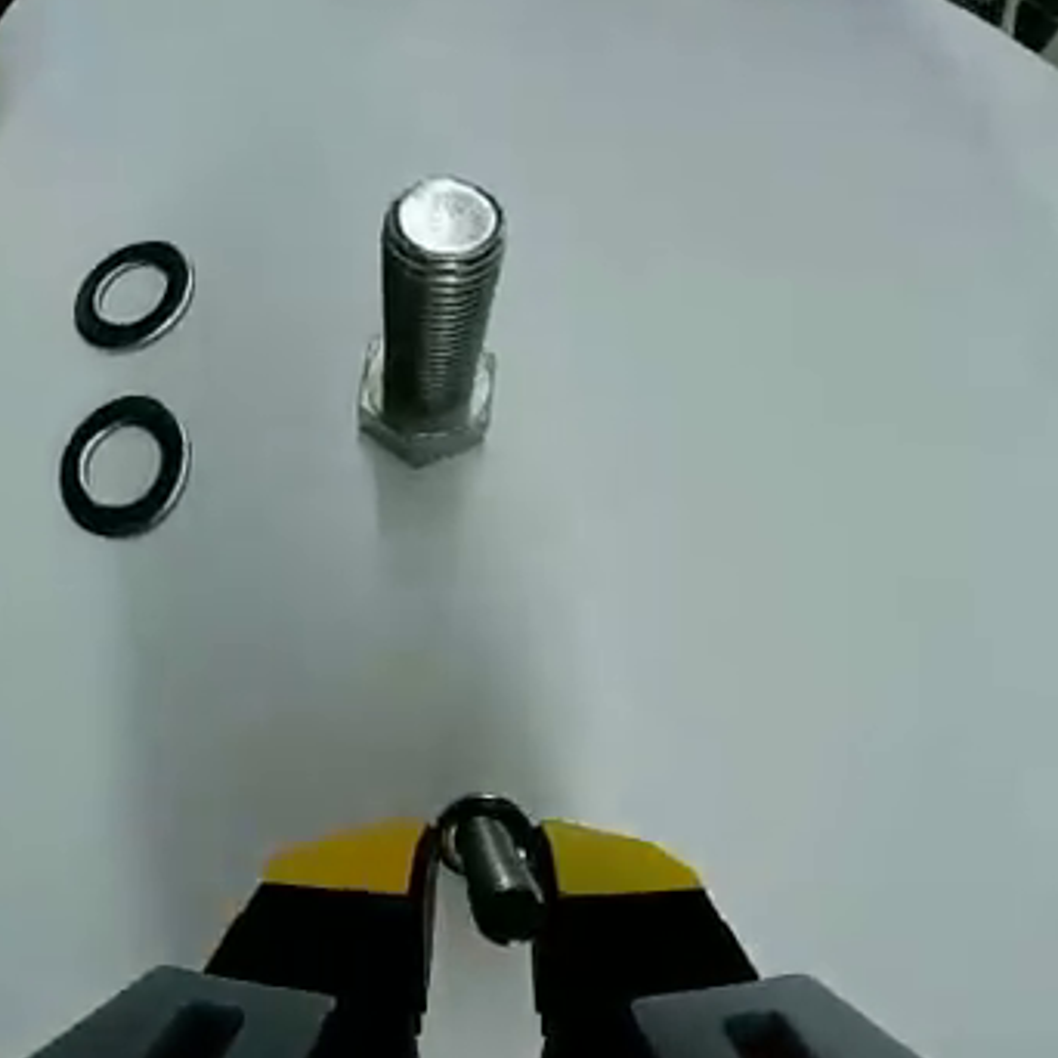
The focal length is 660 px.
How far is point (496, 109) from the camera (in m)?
0.184
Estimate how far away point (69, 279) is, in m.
0.157
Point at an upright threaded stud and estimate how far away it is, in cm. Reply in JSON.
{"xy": [437, 310], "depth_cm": 10.2}
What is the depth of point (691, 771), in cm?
13.9
